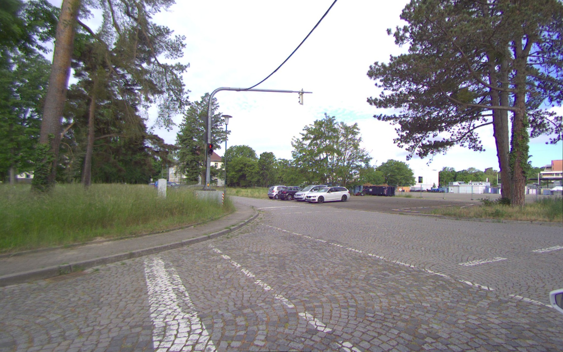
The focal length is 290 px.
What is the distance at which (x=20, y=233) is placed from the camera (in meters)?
6.08

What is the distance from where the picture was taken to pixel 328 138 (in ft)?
115

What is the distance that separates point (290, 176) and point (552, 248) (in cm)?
3202

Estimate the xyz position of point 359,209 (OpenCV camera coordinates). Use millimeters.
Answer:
(4576, 1836, 17339)

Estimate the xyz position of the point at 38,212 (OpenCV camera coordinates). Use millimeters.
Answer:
(-5864, 784, 6916)

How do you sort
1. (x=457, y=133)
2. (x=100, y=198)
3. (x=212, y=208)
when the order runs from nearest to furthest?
(x=100, y=198), (x=212, y=208), (x=457, y=133)

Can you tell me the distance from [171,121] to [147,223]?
4.66 meters

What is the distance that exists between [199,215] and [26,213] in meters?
5.35

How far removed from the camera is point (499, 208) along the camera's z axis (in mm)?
14512

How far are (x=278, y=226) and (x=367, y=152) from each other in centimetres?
3392

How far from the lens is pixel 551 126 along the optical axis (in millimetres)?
20553

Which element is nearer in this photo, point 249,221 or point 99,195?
point 99,195

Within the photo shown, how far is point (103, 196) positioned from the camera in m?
8.29

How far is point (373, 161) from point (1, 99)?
6397 centimetres

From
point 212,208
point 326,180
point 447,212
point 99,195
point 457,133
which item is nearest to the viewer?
point 99,195

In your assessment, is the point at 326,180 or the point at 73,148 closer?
the point at 326,180

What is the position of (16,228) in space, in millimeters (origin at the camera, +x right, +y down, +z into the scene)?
(-5648, 1030, 6107)

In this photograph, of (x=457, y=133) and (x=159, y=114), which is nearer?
(x=159, y=114)

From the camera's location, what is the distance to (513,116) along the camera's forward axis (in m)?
17.2

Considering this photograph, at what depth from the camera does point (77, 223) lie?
23.4ft

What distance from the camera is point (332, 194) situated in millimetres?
27140

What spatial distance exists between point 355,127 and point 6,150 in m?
63.9

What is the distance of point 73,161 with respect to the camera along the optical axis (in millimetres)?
61419
